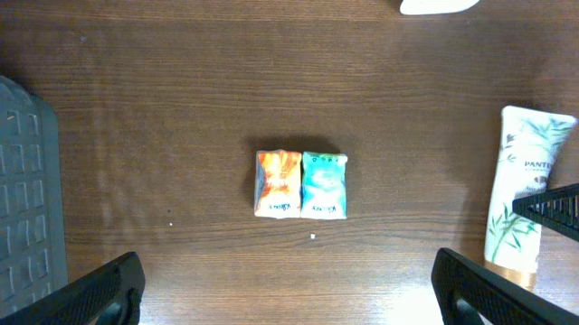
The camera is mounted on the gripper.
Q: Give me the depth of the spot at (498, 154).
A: ~370mm
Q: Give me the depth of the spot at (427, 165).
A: ~363mm
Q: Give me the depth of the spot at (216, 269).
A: ~359mm
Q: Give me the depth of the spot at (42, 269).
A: ~304mm
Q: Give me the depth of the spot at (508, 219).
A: ~347mm
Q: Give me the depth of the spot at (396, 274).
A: ~369mm
